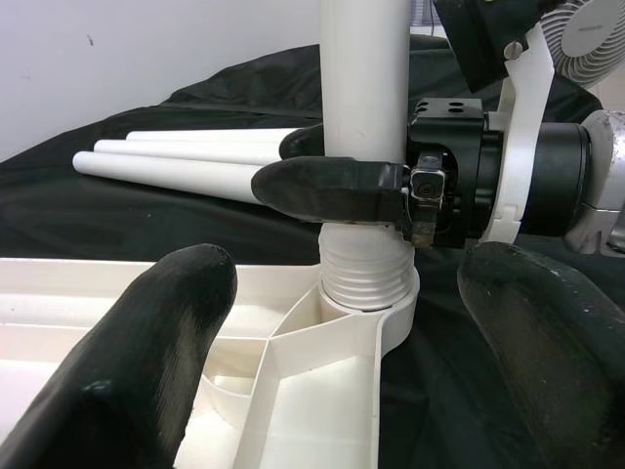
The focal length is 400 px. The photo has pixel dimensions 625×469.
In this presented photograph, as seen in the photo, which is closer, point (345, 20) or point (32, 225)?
point (345, 20)

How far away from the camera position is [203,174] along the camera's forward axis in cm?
34.4

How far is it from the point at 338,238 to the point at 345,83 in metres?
0.07

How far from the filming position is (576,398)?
0.06 m

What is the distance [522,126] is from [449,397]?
0.14 metres

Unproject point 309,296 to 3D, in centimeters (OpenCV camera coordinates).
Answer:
(-0.3, 3.4, 21.3)

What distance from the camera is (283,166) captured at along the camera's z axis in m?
0.15

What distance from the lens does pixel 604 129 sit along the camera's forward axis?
5.45 inches

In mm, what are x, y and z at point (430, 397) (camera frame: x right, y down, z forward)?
(59, 85, 205)

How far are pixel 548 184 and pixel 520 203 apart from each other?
1.3 centimetres

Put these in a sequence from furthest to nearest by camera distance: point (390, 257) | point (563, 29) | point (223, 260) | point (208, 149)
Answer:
point (563, 29)
point (208, 149)
point (390, 257)
point (223, 260)

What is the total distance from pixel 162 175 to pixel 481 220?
29.4cm

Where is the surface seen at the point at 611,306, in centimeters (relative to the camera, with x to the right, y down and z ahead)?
(4.9, 1.2, 6.7)

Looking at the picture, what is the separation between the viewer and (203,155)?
0.36 m

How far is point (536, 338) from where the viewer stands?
0.229 feet

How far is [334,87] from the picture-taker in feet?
0.47

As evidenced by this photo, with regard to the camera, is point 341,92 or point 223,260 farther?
point 341,92

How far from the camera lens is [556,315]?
0.221 ft

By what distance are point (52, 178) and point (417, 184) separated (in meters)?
0.43

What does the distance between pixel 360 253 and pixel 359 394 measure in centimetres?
6.8

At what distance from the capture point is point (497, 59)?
12.9 centimetres

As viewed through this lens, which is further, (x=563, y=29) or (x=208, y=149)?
(x=563, y=29)

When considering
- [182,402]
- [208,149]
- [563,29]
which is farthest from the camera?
[563,29]
